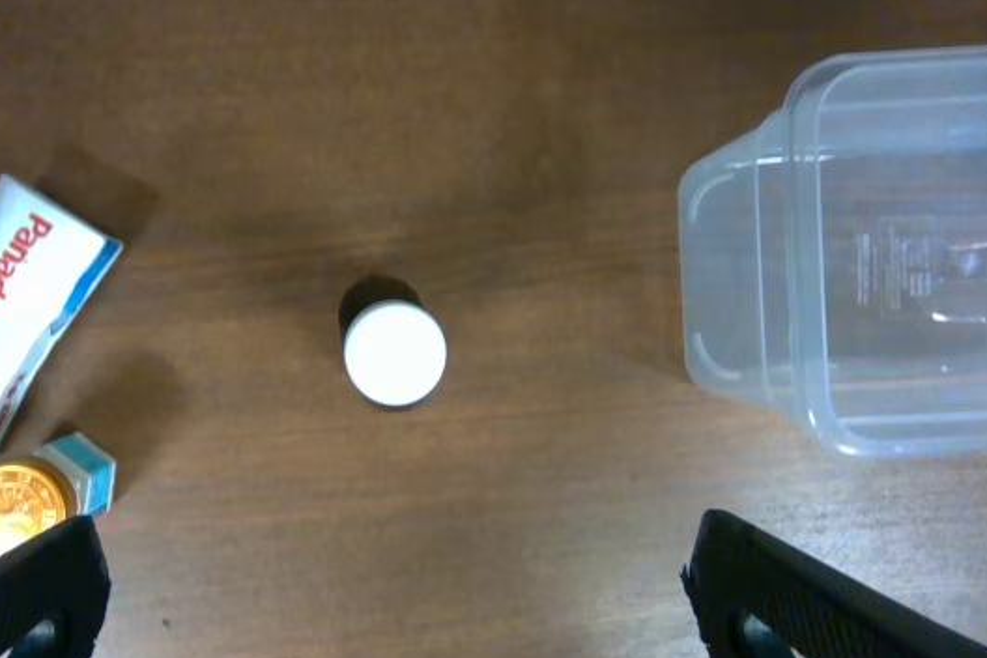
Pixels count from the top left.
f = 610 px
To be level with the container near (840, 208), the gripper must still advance 227 mm.
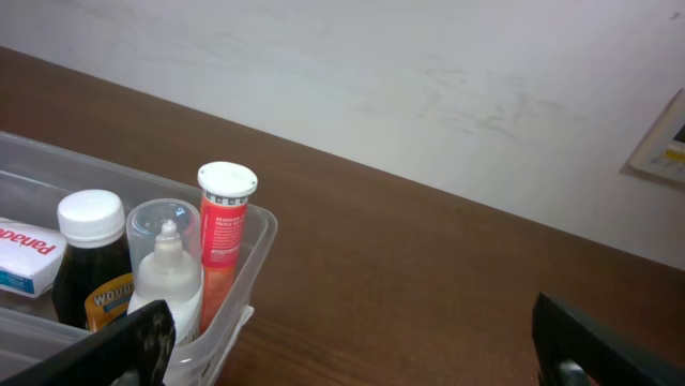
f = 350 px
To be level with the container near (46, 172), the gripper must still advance 174 mm.
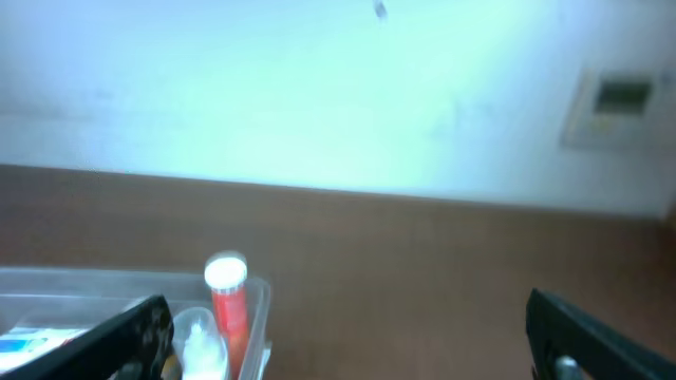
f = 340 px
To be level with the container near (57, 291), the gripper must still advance 197 mm.
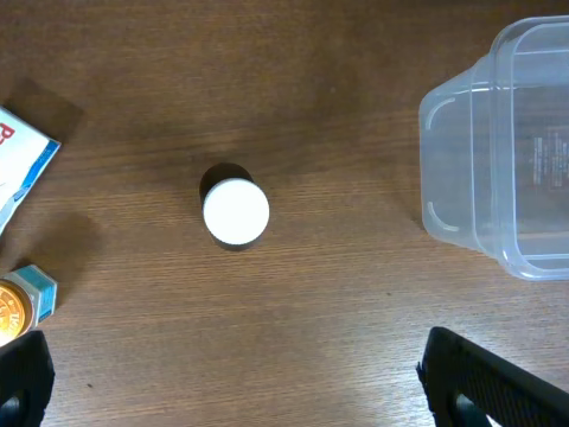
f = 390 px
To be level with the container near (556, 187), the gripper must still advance 207 mm.
